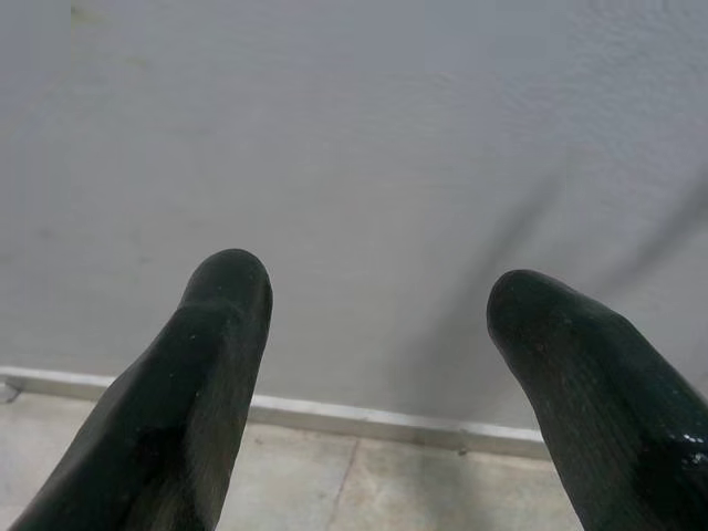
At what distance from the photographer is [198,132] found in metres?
0.341

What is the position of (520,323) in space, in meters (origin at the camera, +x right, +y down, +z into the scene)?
(0.034, 0.011, 0.094)

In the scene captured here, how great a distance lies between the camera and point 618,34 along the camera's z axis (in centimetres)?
25.1

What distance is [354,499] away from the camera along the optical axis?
2.373 feet

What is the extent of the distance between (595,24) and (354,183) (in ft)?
0.609

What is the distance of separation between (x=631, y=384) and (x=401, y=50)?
0.257 m

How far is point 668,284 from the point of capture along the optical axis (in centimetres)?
39.3

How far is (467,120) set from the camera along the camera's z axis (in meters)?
0.301

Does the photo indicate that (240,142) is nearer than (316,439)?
Yes

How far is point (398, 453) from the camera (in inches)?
30.07

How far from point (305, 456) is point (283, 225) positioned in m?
0.507

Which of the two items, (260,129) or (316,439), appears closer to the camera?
(260,129)

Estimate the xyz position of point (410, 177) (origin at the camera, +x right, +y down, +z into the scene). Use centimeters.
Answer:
(4.2, -6.9, 34.4)

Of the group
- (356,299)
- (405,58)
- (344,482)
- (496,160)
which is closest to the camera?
(405,58)

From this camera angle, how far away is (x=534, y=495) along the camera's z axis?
71.0 centimetres

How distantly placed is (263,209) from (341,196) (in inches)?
2.86

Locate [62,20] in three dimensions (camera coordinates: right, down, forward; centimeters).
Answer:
(-18.7, -15.8, 28.8)

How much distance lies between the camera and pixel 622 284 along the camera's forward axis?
401mm

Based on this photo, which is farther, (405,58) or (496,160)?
(496,160)

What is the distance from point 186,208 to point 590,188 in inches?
13.09

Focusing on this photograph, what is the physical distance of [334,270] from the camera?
44.5cm

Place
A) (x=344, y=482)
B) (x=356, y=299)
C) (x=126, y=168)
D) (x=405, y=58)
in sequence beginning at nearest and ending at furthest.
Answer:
(x=405, y=58)
(x=126, y=168)
(x=356, y=299)
(x=344, y=482)

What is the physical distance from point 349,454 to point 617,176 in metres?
0.618
